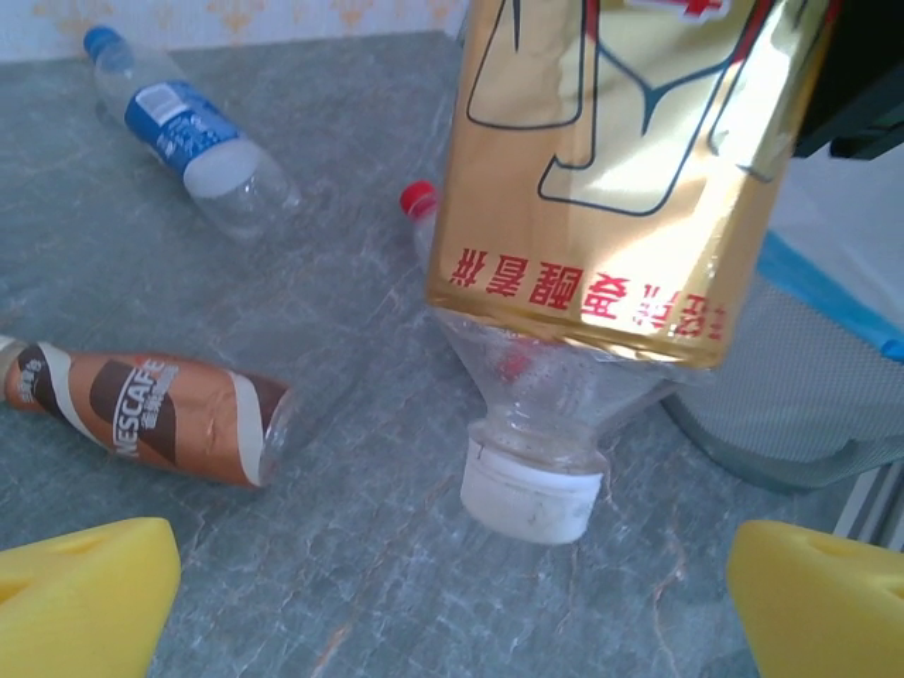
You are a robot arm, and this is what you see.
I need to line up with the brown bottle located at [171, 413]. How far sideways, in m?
0.136 left

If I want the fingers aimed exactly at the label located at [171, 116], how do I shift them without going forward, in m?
0.204 left, 0.044 up

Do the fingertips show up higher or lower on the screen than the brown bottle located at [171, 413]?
lower

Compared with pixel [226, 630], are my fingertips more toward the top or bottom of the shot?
top

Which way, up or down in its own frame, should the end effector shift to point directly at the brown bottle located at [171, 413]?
down

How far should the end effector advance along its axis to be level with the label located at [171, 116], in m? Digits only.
0.355

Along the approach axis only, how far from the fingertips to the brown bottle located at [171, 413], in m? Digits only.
0.155

